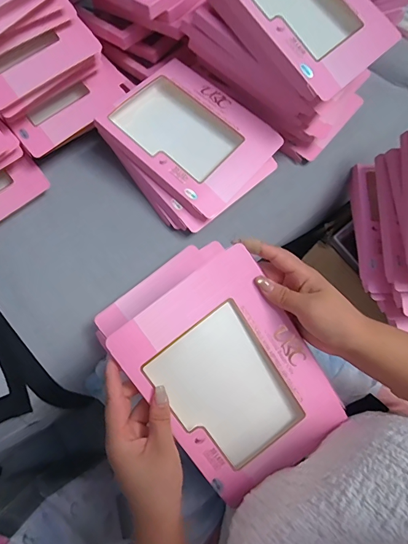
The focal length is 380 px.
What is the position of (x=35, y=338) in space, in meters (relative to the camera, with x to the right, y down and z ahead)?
(-0.213, 0.085, 0.487)

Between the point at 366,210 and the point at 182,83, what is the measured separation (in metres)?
0.340

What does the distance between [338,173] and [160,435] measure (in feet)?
1.637

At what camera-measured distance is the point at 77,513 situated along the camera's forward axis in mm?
701

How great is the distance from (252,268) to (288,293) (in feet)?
0.138

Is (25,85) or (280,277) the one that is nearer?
(280,277)

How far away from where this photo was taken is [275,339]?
392 millimetres

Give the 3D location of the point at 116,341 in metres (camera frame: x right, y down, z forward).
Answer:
(-0.077, 0.062, 0.339)

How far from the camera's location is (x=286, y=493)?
0.320 meters

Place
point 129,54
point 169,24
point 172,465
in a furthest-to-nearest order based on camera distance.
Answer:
point 129,54
point 169,24
point 172,465

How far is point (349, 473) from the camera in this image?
0.275m

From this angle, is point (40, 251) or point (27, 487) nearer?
point (40, 251)

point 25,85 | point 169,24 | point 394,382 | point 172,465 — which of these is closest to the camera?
point 172,465

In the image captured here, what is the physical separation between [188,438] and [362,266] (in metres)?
0.383

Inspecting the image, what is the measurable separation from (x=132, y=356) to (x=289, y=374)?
16.5 centimetres

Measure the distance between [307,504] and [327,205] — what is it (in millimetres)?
477

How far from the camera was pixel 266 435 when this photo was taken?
1.349 ft

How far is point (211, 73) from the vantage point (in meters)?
0.580

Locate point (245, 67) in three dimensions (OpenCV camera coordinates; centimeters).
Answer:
(5.4, -26.7, 50.0)

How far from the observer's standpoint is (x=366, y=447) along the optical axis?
28.5cm

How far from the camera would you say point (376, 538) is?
0.780 ft

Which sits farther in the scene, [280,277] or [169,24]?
[169,24]

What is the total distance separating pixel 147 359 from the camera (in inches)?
13.77
